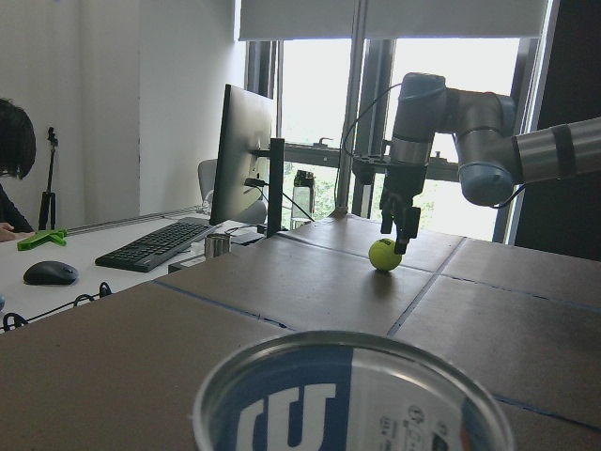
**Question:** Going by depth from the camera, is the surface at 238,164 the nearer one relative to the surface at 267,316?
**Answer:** no

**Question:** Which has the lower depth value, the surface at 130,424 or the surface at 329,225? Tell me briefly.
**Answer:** The surface at 130,424 is closest.

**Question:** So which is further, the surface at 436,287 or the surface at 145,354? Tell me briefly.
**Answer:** It's the surface at 436,287.

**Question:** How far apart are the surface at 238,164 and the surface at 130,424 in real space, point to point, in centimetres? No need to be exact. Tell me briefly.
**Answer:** Roughly 77 centimeters in a straight line.

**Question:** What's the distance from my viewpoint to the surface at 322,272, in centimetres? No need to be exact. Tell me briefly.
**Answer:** Its depth is about 86 centimeters.

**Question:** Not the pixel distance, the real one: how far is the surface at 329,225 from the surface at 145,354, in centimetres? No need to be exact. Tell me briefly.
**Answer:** Around 80 centimeters, point to point.

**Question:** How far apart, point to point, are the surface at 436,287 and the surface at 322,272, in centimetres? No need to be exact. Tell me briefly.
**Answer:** The distance is about 22 centimeters.

